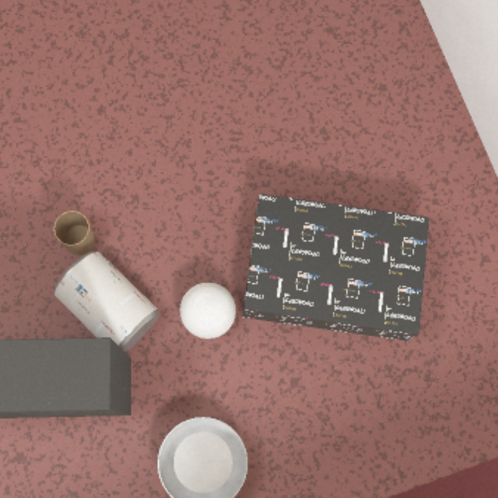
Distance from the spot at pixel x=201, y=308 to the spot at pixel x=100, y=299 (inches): 4.6 inches
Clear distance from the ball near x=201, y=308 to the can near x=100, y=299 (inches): 1.0 inches
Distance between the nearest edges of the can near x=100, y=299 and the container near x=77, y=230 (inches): 0.5 inches
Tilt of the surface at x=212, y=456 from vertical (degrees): 90°
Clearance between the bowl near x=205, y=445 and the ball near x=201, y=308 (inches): 3.6 inches
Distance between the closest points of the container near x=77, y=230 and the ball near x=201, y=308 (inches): 5.2 inches
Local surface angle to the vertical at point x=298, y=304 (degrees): 90°
